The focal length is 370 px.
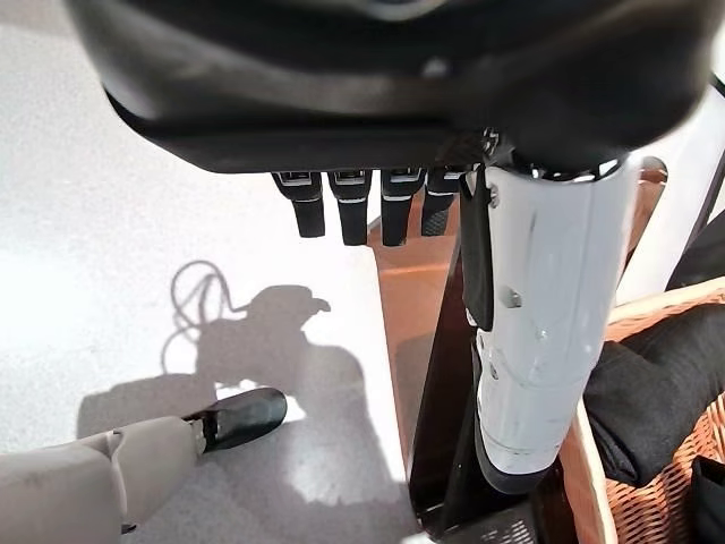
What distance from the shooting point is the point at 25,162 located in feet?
1.725

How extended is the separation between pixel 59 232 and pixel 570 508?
0.672m

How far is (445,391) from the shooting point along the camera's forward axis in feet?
1.388

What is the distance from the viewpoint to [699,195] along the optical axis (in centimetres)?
98.4

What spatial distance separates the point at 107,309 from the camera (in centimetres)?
49.6

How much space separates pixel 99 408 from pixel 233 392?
16.0 cm

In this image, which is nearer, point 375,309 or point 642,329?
point 642,329

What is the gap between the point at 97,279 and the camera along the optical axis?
50.5 cm

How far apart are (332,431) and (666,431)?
0.406 m

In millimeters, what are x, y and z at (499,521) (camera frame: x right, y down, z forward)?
(169, 339, 486)

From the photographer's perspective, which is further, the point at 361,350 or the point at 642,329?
the point at 361,350

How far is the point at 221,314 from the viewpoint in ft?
1.760

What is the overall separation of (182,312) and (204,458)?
0.647 ft

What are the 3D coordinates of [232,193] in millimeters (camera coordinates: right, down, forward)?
(-230, -122, 601)

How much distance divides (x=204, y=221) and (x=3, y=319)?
0.271 m

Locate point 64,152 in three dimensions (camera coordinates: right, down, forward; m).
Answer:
(-0.463, -0.173, 0.546)

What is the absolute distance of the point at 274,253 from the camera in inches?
23.22

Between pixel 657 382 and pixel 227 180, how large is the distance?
606 millimetres

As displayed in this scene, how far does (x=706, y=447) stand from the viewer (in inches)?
13.00

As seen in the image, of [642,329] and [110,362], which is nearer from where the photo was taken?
[642,329]

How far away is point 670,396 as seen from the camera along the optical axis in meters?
0.248
